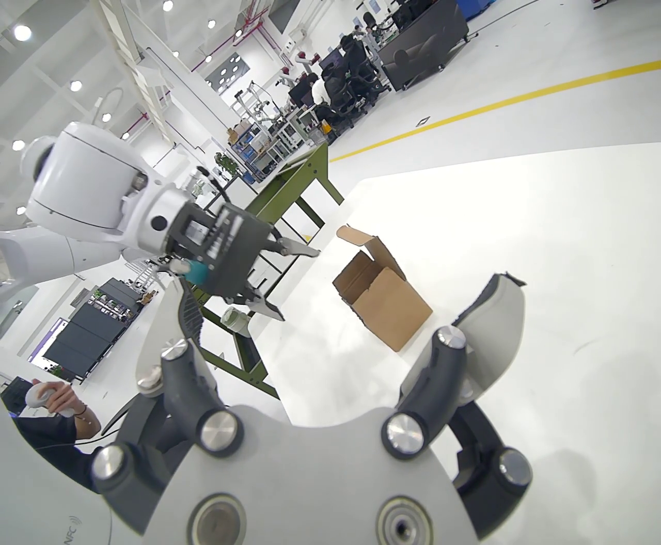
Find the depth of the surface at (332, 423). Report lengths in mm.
354 millimetres
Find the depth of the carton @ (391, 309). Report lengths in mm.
328 millimetres
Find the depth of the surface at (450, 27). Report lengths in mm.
3105 millimetres
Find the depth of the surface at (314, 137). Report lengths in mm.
4597 millimetres
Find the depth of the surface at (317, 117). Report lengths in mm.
4345 millimetres
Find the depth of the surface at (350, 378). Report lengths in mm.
381 millimetres
